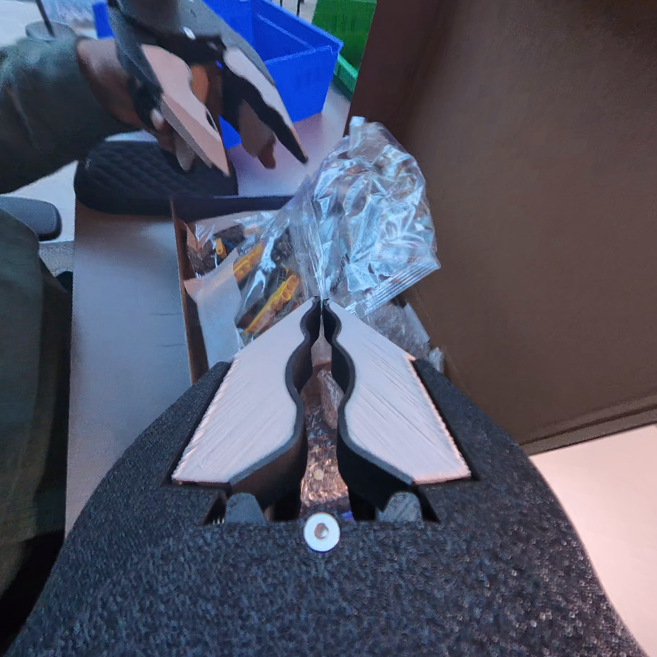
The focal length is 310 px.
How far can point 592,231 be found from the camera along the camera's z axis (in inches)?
7.16

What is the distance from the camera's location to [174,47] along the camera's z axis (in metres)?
0.229

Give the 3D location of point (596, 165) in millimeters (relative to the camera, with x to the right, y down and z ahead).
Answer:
(149, -90, 177)

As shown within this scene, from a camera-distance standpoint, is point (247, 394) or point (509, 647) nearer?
point (509, 647)

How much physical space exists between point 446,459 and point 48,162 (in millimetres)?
439

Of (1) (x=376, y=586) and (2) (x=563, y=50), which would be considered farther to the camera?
(2) (x=563, y=50)

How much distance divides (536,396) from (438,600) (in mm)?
221

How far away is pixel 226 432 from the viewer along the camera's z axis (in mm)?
73

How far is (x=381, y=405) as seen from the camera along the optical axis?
81 millimetres

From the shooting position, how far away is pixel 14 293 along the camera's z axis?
24.6 centimetres

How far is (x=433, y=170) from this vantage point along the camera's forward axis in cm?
28.8

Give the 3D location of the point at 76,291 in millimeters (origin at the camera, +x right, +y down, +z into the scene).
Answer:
(-250, -35, 305)

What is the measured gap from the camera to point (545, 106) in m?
0.197

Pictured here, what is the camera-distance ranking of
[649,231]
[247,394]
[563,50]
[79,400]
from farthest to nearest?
1. [79,400]
2. [563,50]
3. [649,231]
4. [247,394]

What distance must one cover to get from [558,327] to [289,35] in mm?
648

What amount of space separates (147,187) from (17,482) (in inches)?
12.56

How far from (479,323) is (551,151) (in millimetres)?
125

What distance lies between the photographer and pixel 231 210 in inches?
13.64

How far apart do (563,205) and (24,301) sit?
0.402 meters

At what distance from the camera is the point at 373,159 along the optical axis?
161 millimetres

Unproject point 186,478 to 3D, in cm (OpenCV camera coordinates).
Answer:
(-2.9, 3.1, 6.3)

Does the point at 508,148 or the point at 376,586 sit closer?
the point at 376,586

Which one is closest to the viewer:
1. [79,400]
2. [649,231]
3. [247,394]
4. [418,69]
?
[247,394]
